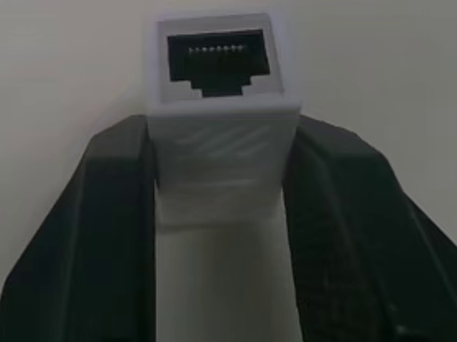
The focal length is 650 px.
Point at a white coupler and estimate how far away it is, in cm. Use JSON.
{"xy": [219, 106], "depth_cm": 8.4}
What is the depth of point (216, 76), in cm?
8.7
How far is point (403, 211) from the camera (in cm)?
7.0
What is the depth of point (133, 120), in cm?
9.4
